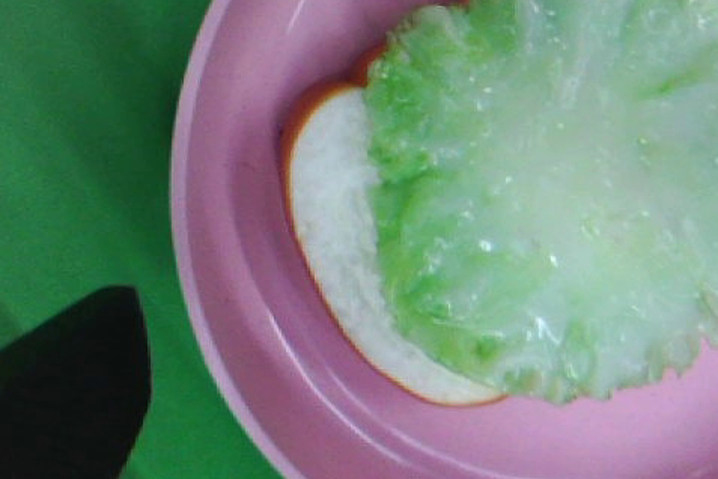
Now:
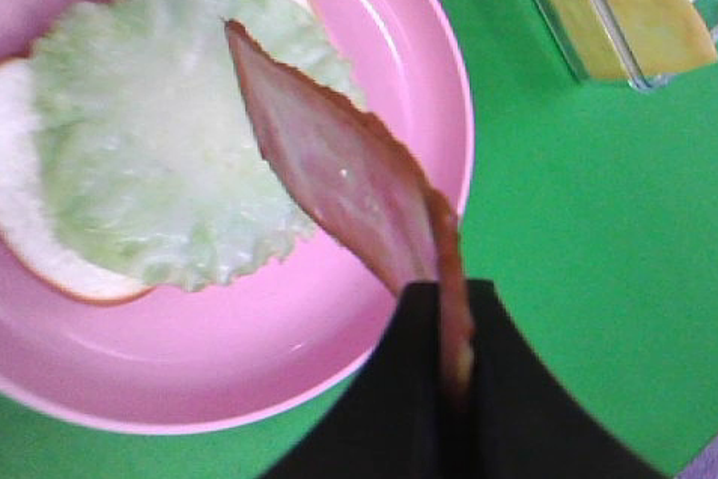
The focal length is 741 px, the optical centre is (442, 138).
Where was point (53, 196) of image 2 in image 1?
[394, 274]
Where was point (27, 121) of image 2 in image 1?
[362, 172]
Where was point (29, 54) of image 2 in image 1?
[364, 83]
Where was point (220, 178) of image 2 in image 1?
[604, 255]
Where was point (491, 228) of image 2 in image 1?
out of view
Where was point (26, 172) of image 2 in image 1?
[361, 239]
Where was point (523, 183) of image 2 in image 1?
out of view
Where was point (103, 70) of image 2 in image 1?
[456, 103]
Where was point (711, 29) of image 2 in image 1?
out of view
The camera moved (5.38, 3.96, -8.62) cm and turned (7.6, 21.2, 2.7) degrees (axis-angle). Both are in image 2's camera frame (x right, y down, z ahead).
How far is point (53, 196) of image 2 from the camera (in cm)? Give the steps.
Same point in image 1: (394, 274)
Lens distortion: small
Corrected for the turn = (394, 274) rotated by (-7.6, -21.2, -2.7) degrees = (100, 409)
Shift in y = 409 - 196 = 213 px
Pixels from centre = 409 - 138 = 271 px
Depth = (focal length · move down - pixels from centre · move ahead) / shift = (741 · 3.96 - 271 · (-8.62)) / 213 = (2934.36 - (-2336.02)) / 213 = 5270.38 / 213 = 24.7 cm
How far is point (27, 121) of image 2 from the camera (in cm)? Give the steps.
Same point in image 1: (362, 172)
Lens distortion: small
Corrected for the turn = (362, 172) rotated by (-7.6, -21.2, -2.7) degrees = (59, 294)
Shift in y = 294 - 121 = 173 px
Pixels from centre = 294 - 138 = 156 px
Depth = (focal length · move down - pixels from centre · move ahead) / shift = (741 · 3.96 - 156 · (-8.62)) / 173 = (2934.36 - (-1344.72)) / 173 = 4279.08 / 173 = 24.7 cm
